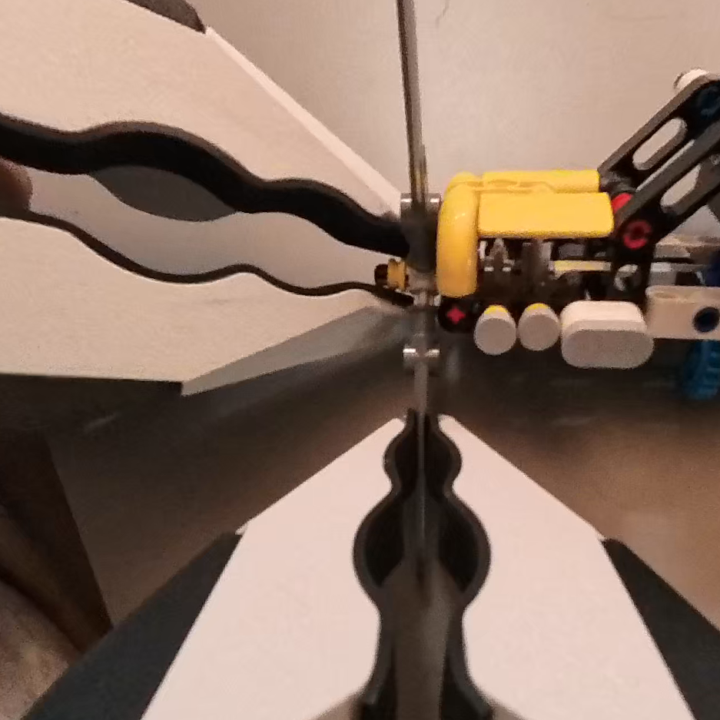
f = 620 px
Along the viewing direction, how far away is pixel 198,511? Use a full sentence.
The z-distance from the camera to pixel 198,511 is 0.16 metres.
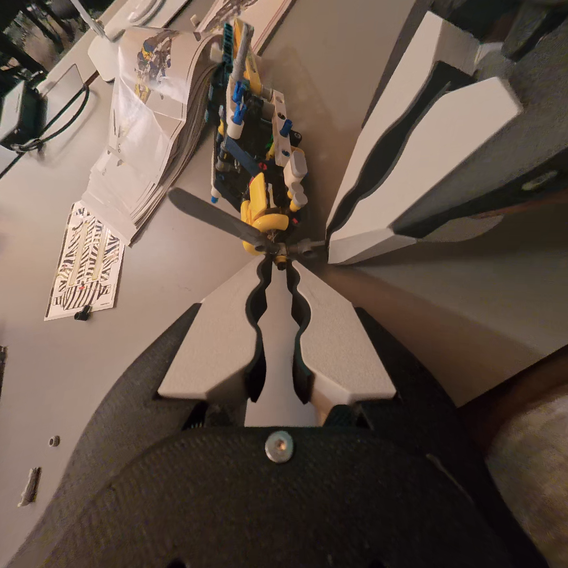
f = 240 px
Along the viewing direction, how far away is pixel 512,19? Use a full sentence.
The z-distance from the camera to pixel 512,19 is 0.07 metres.
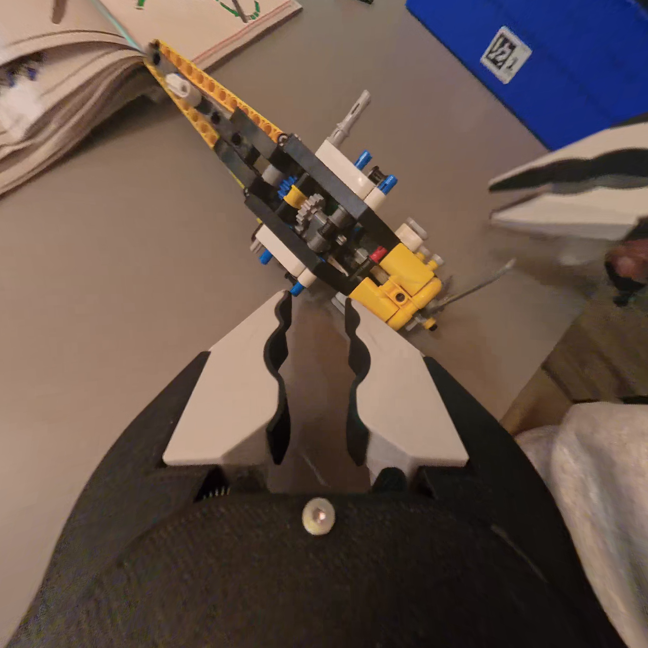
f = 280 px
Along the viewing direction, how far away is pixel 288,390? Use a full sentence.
The z-distance from the camera to pixel 288,390 is 0.15 metres.
